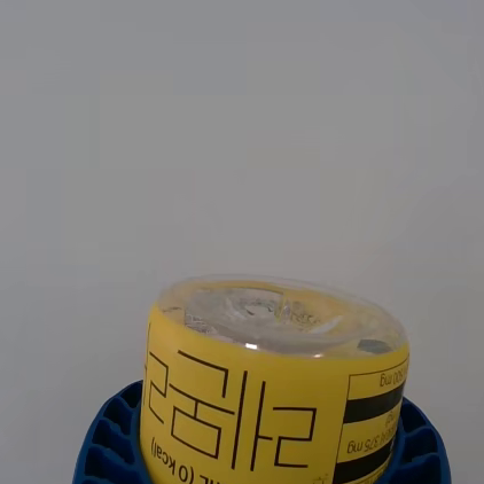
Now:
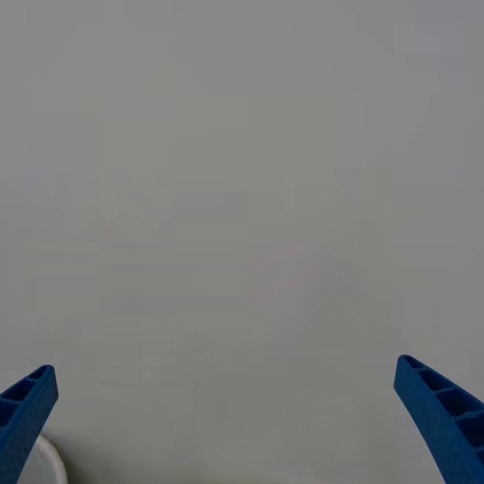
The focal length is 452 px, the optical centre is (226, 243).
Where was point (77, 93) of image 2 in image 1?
[160, 190]
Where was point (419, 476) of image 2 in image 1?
out of view
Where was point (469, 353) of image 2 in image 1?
out of view
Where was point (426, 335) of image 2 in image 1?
out of view
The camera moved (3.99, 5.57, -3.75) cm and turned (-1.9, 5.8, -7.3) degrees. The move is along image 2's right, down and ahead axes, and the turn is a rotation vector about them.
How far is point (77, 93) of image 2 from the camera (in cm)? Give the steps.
In image 1: (160, 190)
Lens distortion: small
Without the rotation = (160, 190) rotated by (1.9, -5.8, 7.3) degrees = (121, 162)
Disparity in y = 162 − 93 = 69 px
Pixels from centre = 162 − 243 = -81 px
Depth = (focal length × move down − pixels from centre × move ahead) / disparity = (452 × 5.57 − (-81) × (-3.75)) / 69 = (2517.64 − 303.75) / 69 = 2213.89 / 69 = 32.1 cm
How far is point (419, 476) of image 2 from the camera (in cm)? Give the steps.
In image 1: out of view, so can't triangulate
Depth ≈ 26.1 cm
